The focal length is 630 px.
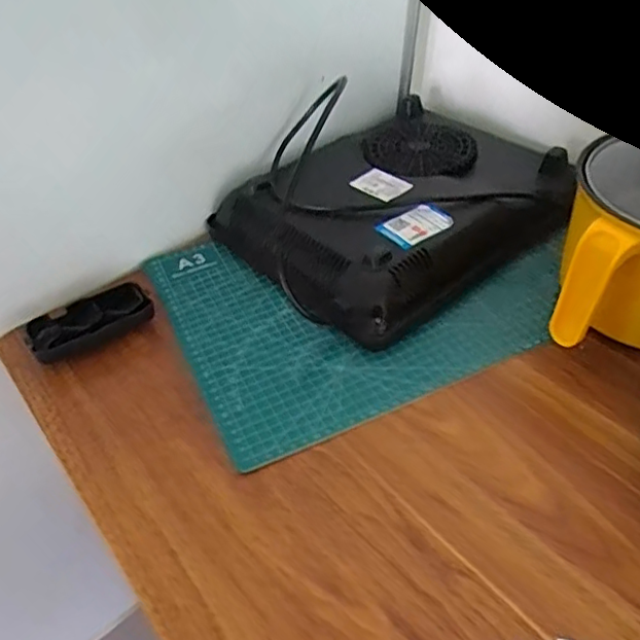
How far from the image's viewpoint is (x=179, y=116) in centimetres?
61.3

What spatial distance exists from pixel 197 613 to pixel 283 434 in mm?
142

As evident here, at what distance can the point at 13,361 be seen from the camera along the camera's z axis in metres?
0.552

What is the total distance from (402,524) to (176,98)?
17.10 inches

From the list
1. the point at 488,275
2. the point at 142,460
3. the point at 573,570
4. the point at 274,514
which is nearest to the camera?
the point at 573,570

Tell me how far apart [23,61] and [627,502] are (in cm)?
47.7

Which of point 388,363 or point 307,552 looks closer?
point 307,552

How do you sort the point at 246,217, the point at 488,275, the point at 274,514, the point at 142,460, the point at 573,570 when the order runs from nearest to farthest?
the point at 573,570
the point at 274,514
the point at 142,460
the point at 488,275
the point at 246,217

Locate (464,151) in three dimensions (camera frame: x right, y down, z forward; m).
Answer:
(0.159, -0.185, 0.692)

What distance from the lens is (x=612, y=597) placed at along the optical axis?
383mm

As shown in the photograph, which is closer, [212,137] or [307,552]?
[307,552]

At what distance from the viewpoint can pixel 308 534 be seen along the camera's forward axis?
1.387 feet

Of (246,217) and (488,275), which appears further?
(246,217)

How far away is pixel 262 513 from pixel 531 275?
13.44 inches

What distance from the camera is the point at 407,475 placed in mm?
451

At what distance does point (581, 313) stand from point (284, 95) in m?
0.449

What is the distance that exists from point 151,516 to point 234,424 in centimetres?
9.2

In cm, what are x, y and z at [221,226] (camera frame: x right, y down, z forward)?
(-10.8, -10.3, 69.3)

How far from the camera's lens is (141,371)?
548 millimetres

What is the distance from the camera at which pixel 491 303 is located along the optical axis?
1.910 ft

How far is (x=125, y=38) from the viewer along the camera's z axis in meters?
0.490

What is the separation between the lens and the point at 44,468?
0.791m

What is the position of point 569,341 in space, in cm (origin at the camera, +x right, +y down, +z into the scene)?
(20.0, 1.7, 50.4)
